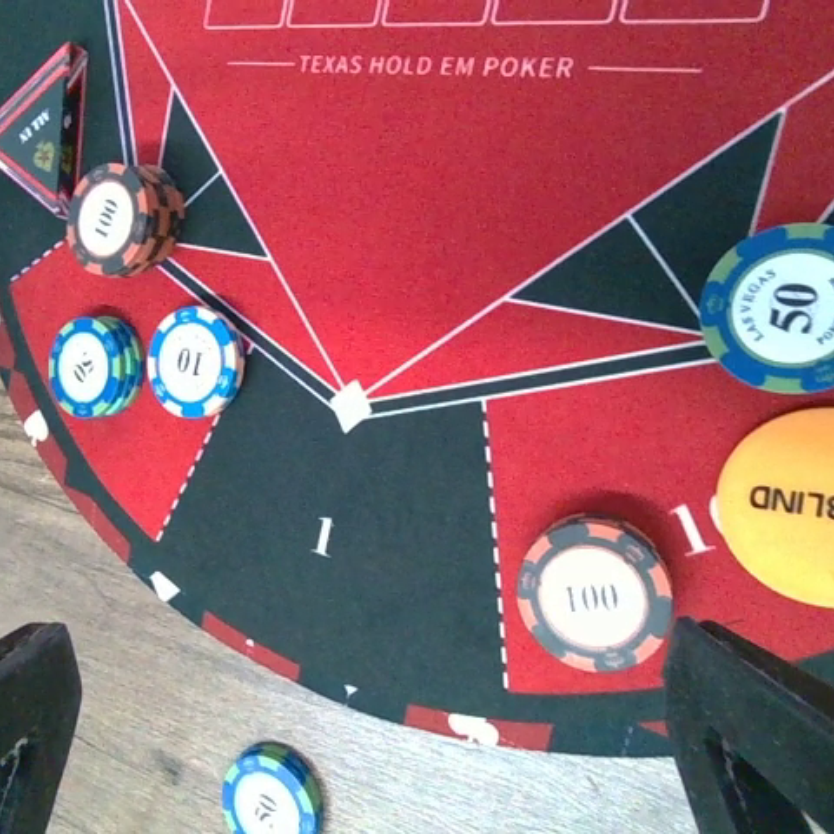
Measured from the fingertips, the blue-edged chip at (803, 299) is 134 millimeters away.
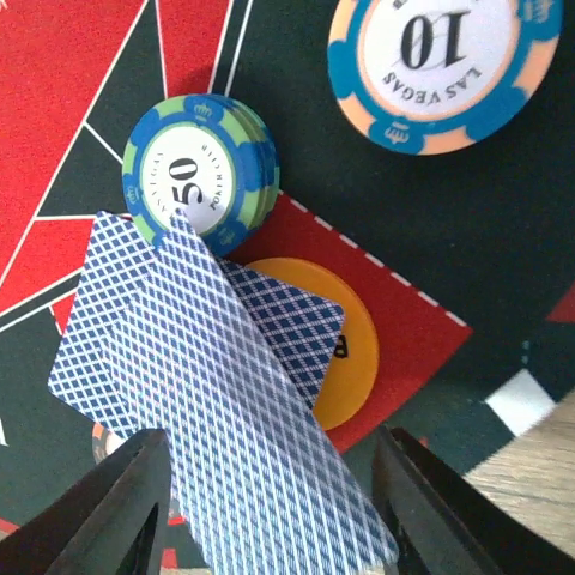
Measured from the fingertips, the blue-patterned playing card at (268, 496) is 11 millimeters away.
